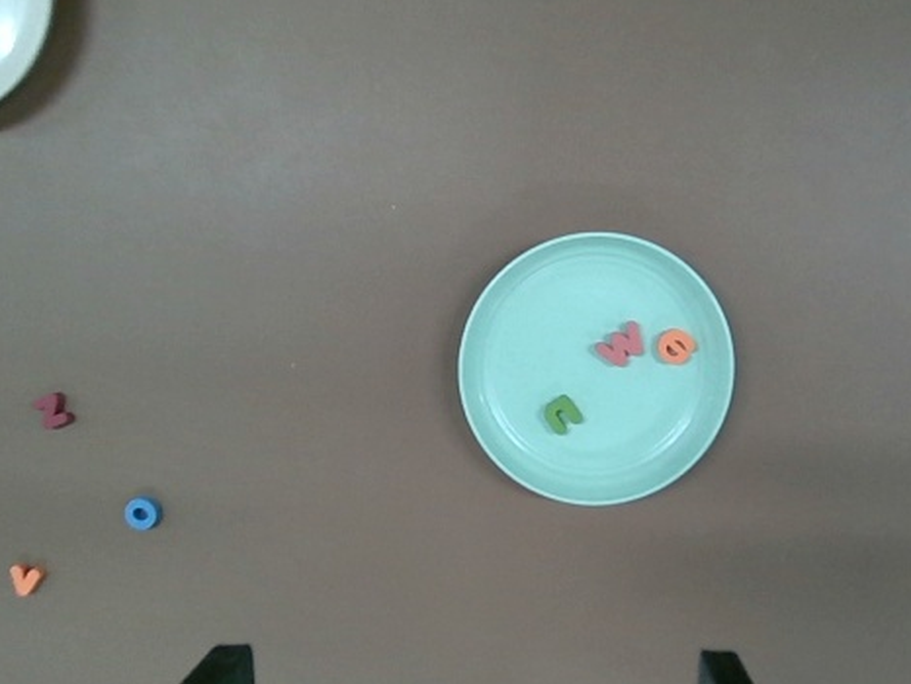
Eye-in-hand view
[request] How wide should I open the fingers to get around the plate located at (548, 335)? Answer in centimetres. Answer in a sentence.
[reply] I'd put it at 19.7 centimeters.
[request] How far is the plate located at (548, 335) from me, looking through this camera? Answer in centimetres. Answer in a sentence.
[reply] I'd estimate 55.8 centimeters.
